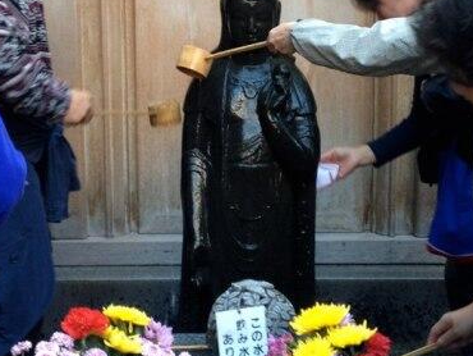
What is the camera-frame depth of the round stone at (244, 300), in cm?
376.0
